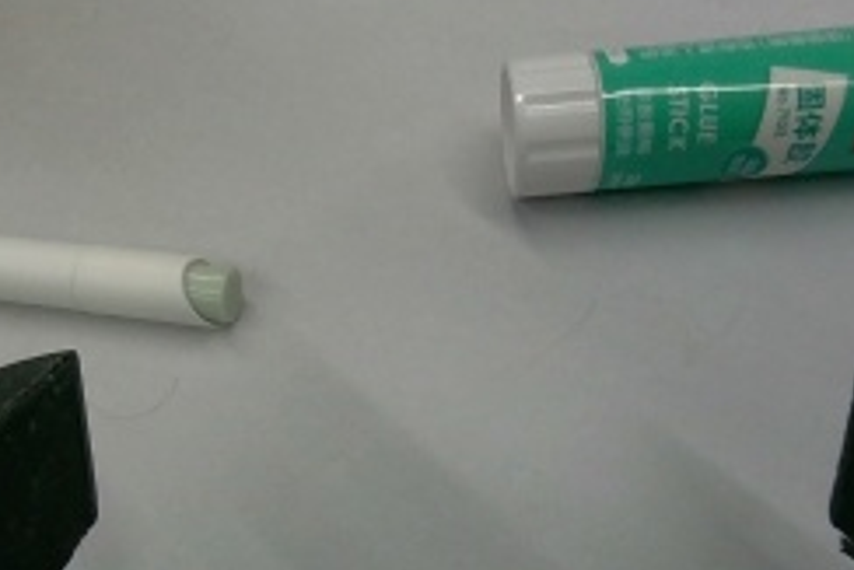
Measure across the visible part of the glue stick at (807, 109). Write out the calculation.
True size ≈ 2.4 cm
Edge pixels: (801, 32), (813, 171)
Size in the image = √((813 - 801)² + (171 - 32)²) = 140 px
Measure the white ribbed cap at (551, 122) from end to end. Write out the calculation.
True size ≈ 2.3 cm
Edge pixels: (551, 57), (551, 194)
Size in the image = 194 - 57 = 137 px
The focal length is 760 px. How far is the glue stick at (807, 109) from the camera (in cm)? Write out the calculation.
Depth = focal length · true size / size in the image = 760 · 2.4 / 140 = 13.0 cm
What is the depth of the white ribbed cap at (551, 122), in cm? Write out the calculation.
Depth = focal length · true size / size in the image = 760 · 2.3 / 137 = 12.8 cm
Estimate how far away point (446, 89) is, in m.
0.16
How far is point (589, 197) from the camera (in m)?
0.15
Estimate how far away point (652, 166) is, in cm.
13.2
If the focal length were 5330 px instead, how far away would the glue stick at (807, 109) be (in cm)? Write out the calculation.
Depth = focal length · true size / size in the image = 5330 · 2.4 / 140 = 91.4 cm
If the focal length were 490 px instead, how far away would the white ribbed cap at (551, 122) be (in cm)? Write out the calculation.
Depth = focal length · true size / size in the image = 490 · 2.3 / 137 = 8.2 cm
